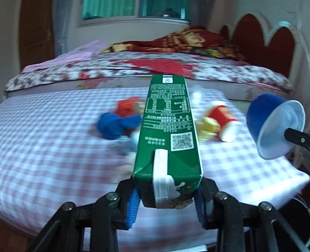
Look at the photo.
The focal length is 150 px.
Prompt: Find how much deeper the green carton at (168, 138) is than point (90, 209) in this image. (in cm) Tell me briefly.
Response: Looks like 3.2 centimeters.

Prompt: Estimate the camera's range to the red cup at (223, 120). (in cm) Answer in a sentence.
Response: That's 30.2 centimeters.

Prompt: Which object has the greater depth, point (78, 167) or point (216, 13)? Tell me briefly.
Response: Point (216, 13), by depth.

Prompt: i need the depth for point (79, 172)
(in cm) Answer in a sentence.
Response: It's roughly 23.7 centimeters from the lens.

Prompt: How far is the green carton at (168, 138) from point (90, 209), in cm? Tell me briefly.
Response: Somewhere around 6.5 centimeters.

Prompt: Please tell me the depth of point (51, 38) as seen from the camera. (in cm) Tell me briefly.
Response: Somewhere near 155.2 centimeters.

